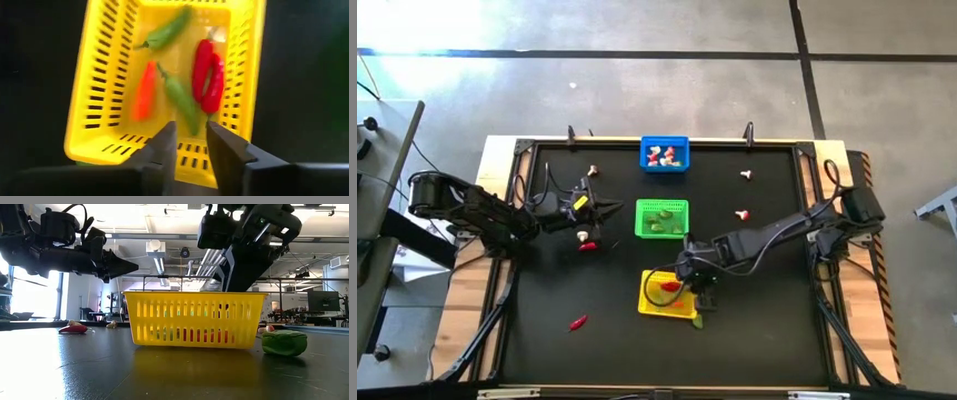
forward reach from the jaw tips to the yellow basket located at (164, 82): 6 centimeters
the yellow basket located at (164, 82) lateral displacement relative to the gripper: 2 centimeters left
